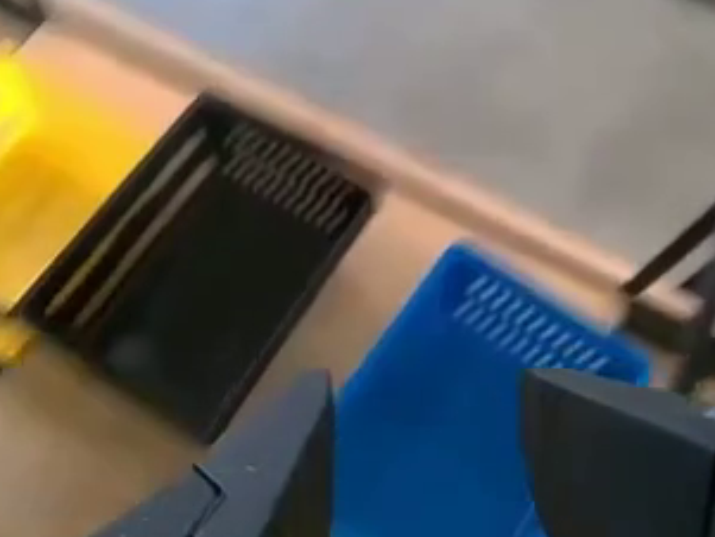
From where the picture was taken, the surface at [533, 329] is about 39cm away.
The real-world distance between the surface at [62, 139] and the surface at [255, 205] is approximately 14cm.
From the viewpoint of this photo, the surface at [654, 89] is 167cm away.
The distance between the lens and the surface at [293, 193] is 47cm.
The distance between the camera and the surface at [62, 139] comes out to 50cm.
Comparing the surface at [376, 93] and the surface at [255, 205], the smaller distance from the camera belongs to the surface at [255, 205].
